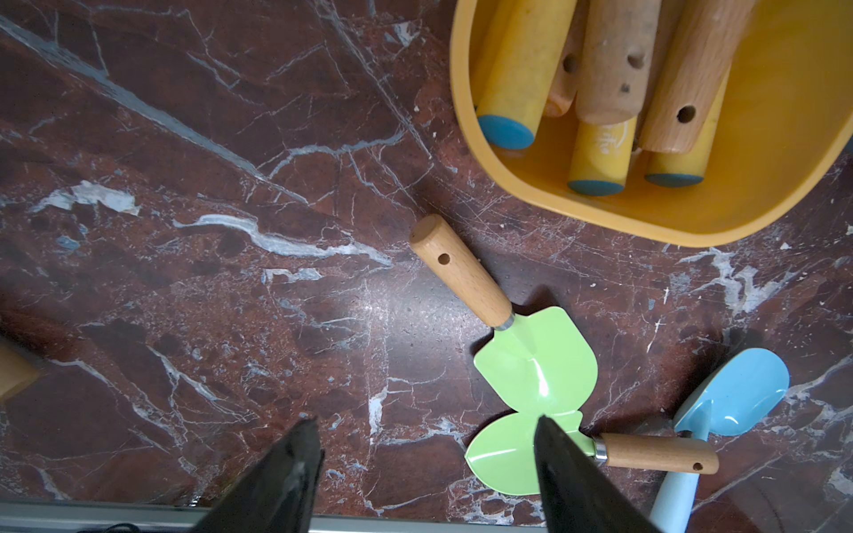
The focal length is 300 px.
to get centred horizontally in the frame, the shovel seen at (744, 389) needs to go left.
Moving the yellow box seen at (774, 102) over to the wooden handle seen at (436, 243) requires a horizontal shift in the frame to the left.
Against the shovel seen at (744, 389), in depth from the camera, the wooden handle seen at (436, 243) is closer.
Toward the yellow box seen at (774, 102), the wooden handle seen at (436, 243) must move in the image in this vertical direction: up.
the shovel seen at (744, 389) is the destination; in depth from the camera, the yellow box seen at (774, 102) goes farther
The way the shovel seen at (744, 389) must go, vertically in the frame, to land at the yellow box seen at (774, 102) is up.
